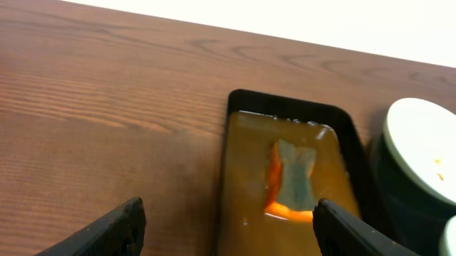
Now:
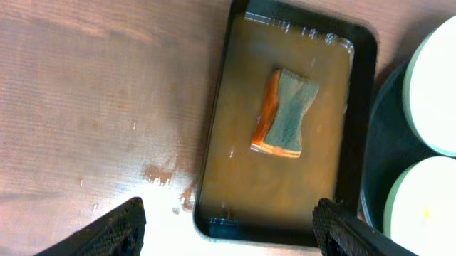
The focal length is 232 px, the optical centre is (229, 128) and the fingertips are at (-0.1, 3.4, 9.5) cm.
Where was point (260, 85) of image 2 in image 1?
[262, 157]
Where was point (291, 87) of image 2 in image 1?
[291, 151]
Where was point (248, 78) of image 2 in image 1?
[249, 153]
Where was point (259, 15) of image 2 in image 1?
[250, 112]
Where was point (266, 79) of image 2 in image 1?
[266, 152]
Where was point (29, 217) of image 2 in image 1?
out of view
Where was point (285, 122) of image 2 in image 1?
[293, 182]
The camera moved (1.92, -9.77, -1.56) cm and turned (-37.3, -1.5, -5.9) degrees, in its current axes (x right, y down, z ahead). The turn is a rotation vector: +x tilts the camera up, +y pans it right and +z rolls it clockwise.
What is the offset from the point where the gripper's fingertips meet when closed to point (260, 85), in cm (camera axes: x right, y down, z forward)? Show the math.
Match in image 1: (262, 157)
Lens distortion: small
Without the rotation = (262, 157) rotated by (37.3, 1.5, 5.9) degrees = (279, -2)
Shift in y = -2 - 85 = -87 px
Pixels from centre = -2 - 128 = -130 px
Depth = (focal length · move down - pixels from centre · move ahead) / shift = (232 · (-9.77) - (-130) · (-1.56)) / (-87) = (-2266.64 - 202.8) / (-87) = -2469.44 / (-87) = 28.4 cm
Right of the camera = (x - centre x) · depth / focal length = (260 - 229) · 28.4 / 232 = 3.8 cm
Down from the camera = (y - centre y) · depth / focal length = (85 - 128) · 28.4 / 232 = -5.3 cm
From the fingertips = (right, down, depth) - fingertips = (3.8, -5.3, 28.4) - (-0.1, 3.4, 9.5) = (3.9, -8.7, 18.9) cm
If I closed now, would that point be between the fingertips? no
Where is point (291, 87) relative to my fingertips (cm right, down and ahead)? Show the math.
Match in image 1: (291, 151)
Lens distortion: small
Without the rotation = (291, 151) rotated by (37.3, 1.5, 5.9) degrees = (314, -7)
Shift in y = -7 - 87 = -94 px
Pixels from centre = -7 - 128 = -135 px
Depth = (focal length · move down - pixels from centre · move ahead) / shift = (232 · (-9.77) - (-135) · (-1.56)) / (-94) = (-2266.64 - 210.6) / (-94) = -2477.24 / (-94) = 26.4 cm
Right of the camera = (x - centre x) · depth / focal length = (291 - 229) · 26.4 / 232 = 7.1 cm
Down from the camera = (y - centre y) · depth / focal length = (87 - 128) · 26.4 / 232 = -4.7 cm
From the fingertips = (right, down, depth) - fingertips = (7.1, -4.7, 26.4) - (-0.1, 3.4, 9.5) = (7.2, -8.1, 16.9) cm
If I closed now, would that point be between the fingertips? no
